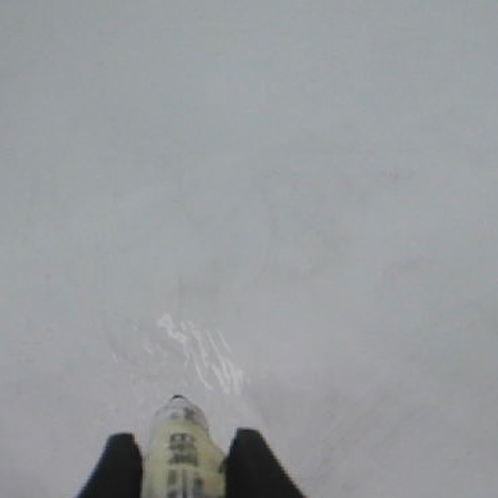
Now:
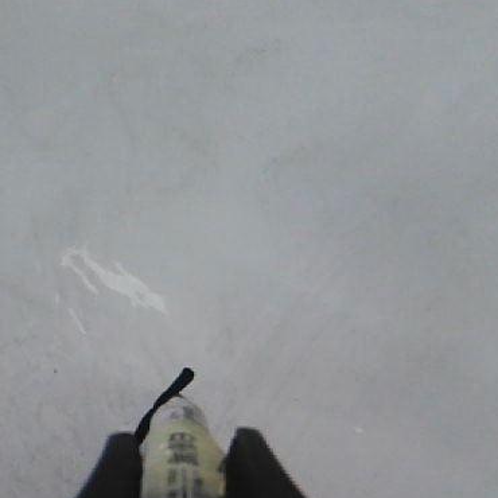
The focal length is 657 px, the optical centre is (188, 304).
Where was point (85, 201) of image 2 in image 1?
[227, 272]
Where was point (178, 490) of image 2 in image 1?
moved
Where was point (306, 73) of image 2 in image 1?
[432, 199]
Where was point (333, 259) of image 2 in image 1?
[433, 352]
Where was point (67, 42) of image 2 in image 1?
[235, 147]
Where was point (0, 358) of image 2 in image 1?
[131, 389]
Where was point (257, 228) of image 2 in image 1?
[371, 316]
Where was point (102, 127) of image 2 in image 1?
[252, 216]
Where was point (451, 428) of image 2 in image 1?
out of view
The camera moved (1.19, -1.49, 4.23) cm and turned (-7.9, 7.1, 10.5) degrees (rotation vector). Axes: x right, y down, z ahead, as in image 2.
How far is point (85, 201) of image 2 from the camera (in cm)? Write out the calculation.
Match in image 1: (227, 272)
Lens distortion: small
With the camera's turn undone = (227, 272) rotated by (7.9, -7.1, -10.5) degrees = (131, 181)
Parallax in x = 131 - 85 = 46 px
Pixels from centre = 131 - 188 = -57 px
Depth = (focal length * move right - pixels from centre * move ahead) / parallax = (657 * 1.19 - (-57) * 4.23) / 46 = (781.83 - (-241.11)) / 46 = 1022.94 / 46 = 22.2 cm
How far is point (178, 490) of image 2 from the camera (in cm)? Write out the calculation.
Match in image 1: it moved, so can't triangulate
Depth by eye: about 9.5 cm
